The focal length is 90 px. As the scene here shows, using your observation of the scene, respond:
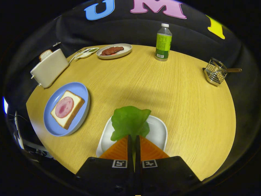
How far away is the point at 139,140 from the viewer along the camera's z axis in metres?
0.121

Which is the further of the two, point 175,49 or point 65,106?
point 175,49

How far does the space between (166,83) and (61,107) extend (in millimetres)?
347

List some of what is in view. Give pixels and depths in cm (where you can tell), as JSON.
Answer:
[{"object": "round pink ham slice", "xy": [64, 107], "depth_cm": 21.2}, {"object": "white toaster", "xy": [50, 68]}, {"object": "green bottle", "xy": [163, 42], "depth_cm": 28.3}, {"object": "round wooden table", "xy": [176, 95], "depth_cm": 24.4}, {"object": "wire basket", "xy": [215, 72]}, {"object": "white tray", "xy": [158, 130], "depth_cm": 18.2}]

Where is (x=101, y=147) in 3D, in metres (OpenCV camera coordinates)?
(-0.068, 0.125, 0.163)

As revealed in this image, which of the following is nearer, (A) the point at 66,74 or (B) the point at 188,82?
(B) the point at 188,82

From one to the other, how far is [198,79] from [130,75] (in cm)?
28.2

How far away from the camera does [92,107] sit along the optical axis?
0.245 m

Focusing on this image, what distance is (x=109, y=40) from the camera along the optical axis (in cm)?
59.9

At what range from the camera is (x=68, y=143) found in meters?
0.175

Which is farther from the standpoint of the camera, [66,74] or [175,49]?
[175,49]

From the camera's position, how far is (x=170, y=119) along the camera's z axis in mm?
200

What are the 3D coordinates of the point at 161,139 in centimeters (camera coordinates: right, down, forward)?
(6.8, 10.4, 16.6)

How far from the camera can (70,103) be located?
0.717ft

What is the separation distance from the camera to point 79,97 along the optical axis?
0.763 ft

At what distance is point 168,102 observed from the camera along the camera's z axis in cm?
23.1

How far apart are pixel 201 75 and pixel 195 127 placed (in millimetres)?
279

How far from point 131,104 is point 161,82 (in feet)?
0.442
